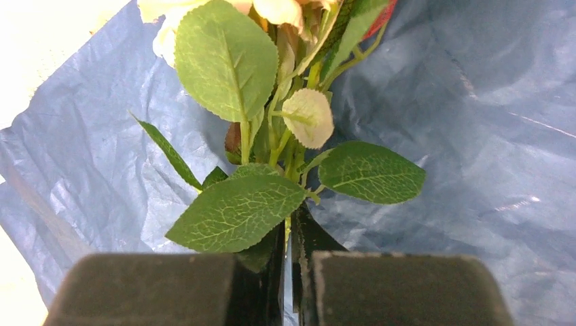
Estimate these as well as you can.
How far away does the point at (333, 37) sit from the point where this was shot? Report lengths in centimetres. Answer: 10.7cm.
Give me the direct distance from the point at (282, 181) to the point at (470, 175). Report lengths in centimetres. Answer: 7.4cm.
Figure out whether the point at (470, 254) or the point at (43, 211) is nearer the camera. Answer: The point at (470, 254).
